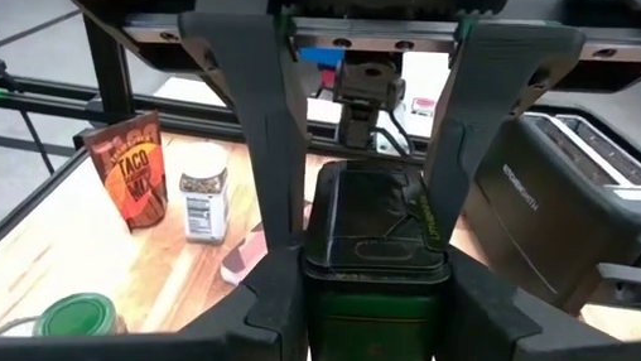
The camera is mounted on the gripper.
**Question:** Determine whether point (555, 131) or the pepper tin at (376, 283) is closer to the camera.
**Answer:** pepper tin at (376, 283)

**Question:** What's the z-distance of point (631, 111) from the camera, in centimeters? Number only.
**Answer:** 282.3

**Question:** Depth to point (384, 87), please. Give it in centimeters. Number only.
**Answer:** 53.7

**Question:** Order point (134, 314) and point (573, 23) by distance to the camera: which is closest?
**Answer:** point (573, 23)

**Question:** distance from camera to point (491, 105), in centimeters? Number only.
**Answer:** 10.8

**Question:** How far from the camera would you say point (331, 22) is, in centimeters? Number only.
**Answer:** 12.9

